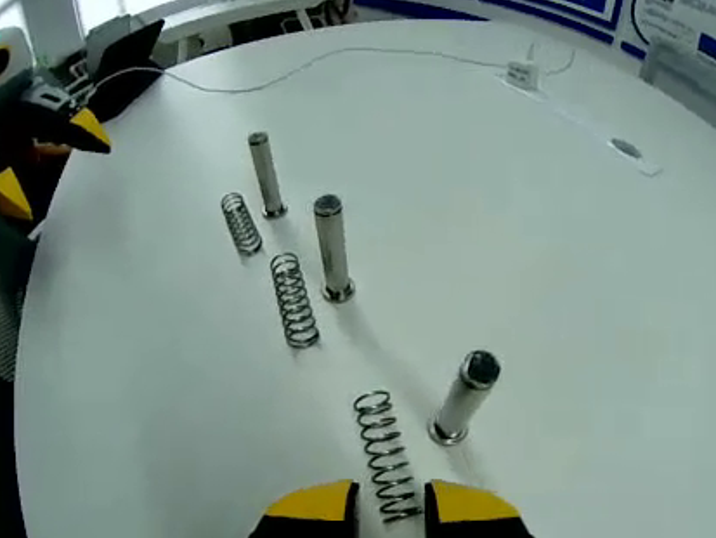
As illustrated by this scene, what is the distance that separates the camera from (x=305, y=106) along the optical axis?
0.358 metres

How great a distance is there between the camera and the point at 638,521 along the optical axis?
96 millimetres

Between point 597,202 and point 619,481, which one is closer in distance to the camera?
point 619,481

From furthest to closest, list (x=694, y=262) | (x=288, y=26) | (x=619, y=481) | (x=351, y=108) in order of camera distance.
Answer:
(x=288, y=26) > (x=351, y=108) > (x=694, y=262) > (x=619, y=481)

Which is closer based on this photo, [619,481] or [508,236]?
[619,481]

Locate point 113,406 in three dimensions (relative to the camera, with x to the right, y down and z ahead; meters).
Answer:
(-0.128, 0.065, 0.148)

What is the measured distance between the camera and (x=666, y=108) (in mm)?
484

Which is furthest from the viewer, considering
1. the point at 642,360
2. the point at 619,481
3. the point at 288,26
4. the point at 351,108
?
the point at 288,26

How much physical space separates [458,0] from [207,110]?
2982 millimetres

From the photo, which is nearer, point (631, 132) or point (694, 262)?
point (694, 262)

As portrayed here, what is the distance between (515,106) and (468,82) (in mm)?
82

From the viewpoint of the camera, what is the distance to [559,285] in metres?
0.186

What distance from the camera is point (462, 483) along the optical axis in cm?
12.2

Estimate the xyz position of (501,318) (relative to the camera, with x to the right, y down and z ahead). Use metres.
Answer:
(0.072, 0.024, 0.174)

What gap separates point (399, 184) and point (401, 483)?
0.628 ft

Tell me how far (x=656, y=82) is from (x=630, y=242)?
82.5cm

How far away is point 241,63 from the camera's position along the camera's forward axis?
53.2 cm

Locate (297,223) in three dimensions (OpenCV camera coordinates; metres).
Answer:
(-0.038, -0.029, 0.229)

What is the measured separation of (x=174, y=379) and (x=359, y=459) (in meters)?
0.098

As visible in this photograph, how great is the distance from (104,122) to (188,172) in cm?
34.0

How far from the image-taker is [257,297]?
190 mm

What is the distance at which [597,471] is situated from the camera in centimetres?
11.6

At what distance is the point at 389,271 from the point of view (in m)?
0.197
